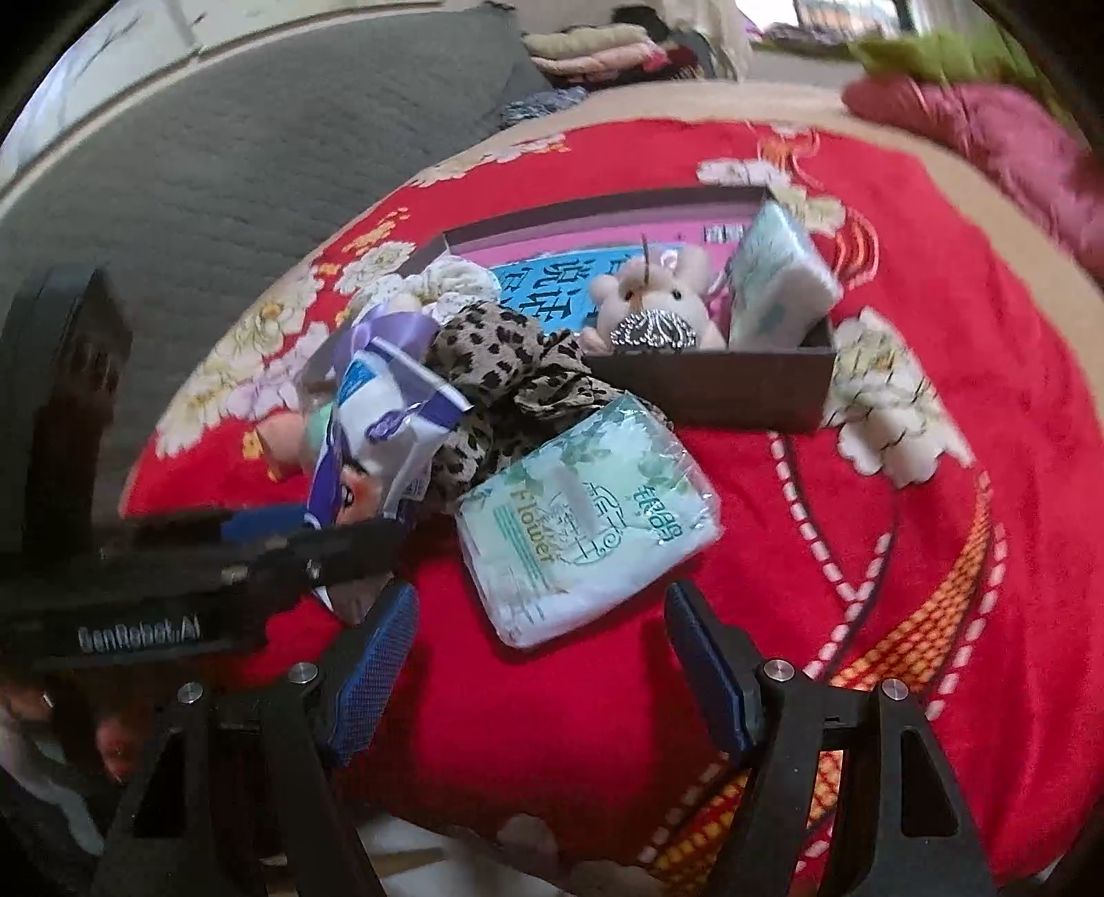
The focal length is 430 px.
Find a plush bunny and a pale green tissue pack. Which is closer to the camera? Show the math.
Plush bunny: at (646, 285), depth ≈ 15.3 cm
Pale green tissue pack: at (584, 521), depth ≈ 12.4 cm
Depths: 12.4 < 15.3
Closer to the camera: pale green tissue pack
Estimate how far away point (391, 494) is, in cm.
13.3
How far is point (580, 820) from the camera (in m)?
0.10
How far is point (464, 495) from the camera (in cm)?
14.8
